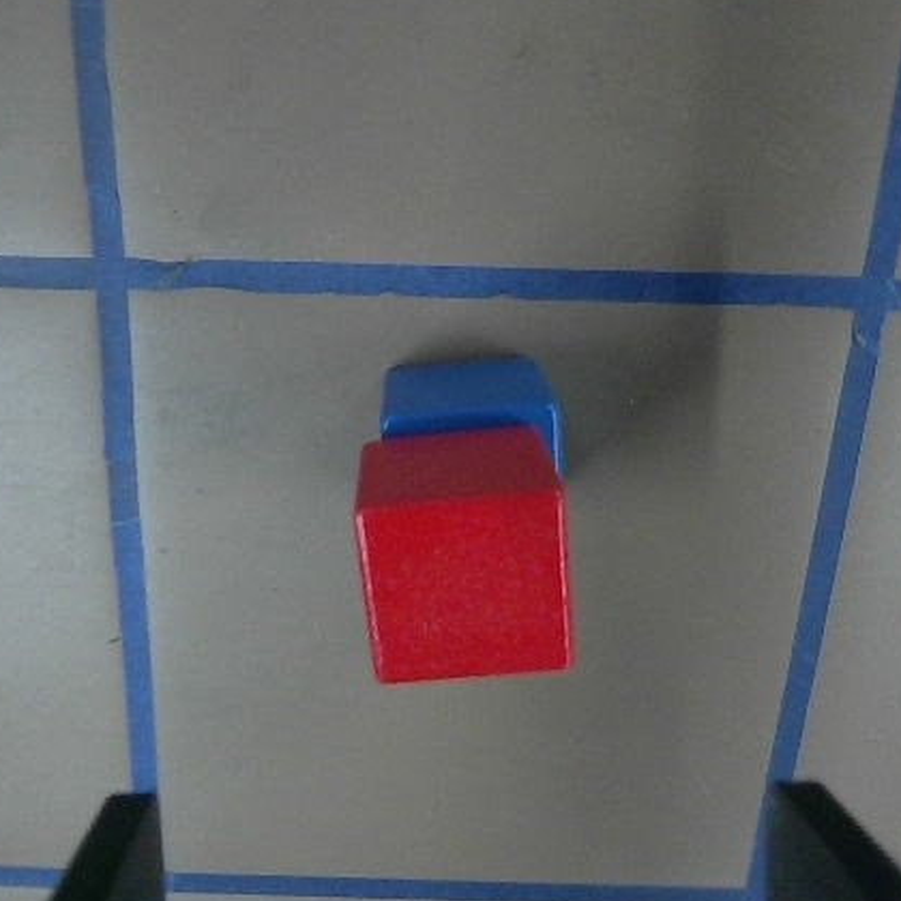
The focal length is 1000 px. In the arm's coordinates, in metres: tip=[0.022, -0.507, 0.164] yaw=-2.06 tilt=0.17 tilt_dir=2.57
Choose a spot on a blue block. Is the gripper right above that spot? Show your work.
Blue block: pixel (505, 391)
Where the gripper would land: (440, 605)
Gap right in the image ≈ 0.020 m
Gap up in the image ≈ 0.038 m
Image right, in the arm's axes = (cos(yaw), sin(yaw)) = (cos(-2.06), sin(-2.06)) = (-0.470, -0.883)
Image up, in the arm's axes = (-sin(yaw), cos(yaw)) = (0.883, -0.470)
Move = gap right × image right + gap up × image up = 0.020 × (-0.470, -0.883) + 0.038 × (0.883, -0.470) = (0.024, -0.036) m
Goal = tip + move = (0.022, -0.507) + (0.024, -0.036) = (0.046, -0.543) m
Length of the move = √(0.024² + (-0.036)²) = 0.043 m
Lined up (within 0.02 m)? 0.043 ≥ 0.02, so no
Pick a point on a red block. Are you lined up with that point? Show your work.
Red block: pixel (458, 509)
Where the gripper would land: (440, 605)
Gap right in the image ≈ 0.004 m
Gap up in the image ≈ 0.024 m
Image right, in the arm's axes = (cos(yaw), sin(yaw)) = (cos(-2.06), sin(-2.06)) = (-0.470, -0.883)
Image up, in the arm's axes = (-sin(yaw), cos(yaw)) = (0.883, -0.470)
Move = gap right × image right + gap up × image up = 0.004 × (-0.470, -0.883) + 0.024 × (0.883, -0.470) = (0.019, -0.015) m
Goal = tip + move = (0.022, -0.507) + (0.019, -0.015) = (0.041, -0.522) m
Length of the move = √(0.019² + (-0.015)²) = 0.024 m
Lined up (within 0.02 m)? 0.024 ≥ 0.02, so no
